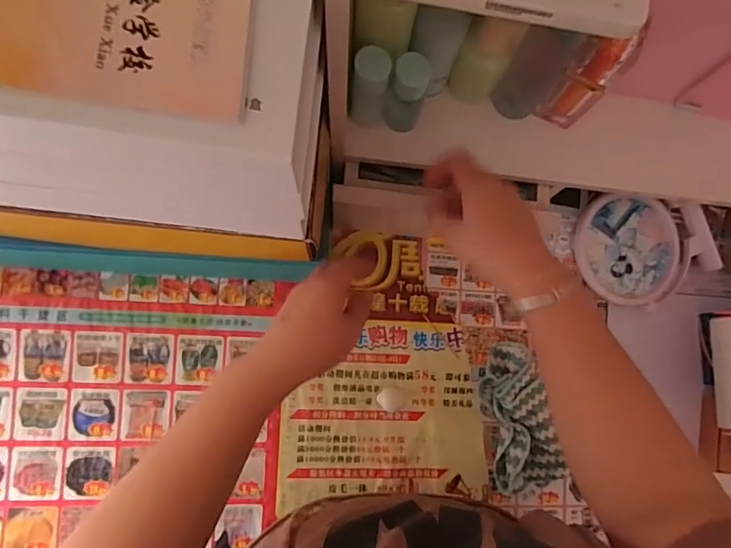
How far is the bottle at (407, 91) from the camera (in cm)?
40.6
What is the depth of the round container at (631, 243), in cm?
53.8
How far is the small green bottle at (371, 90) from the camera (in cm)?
39.8
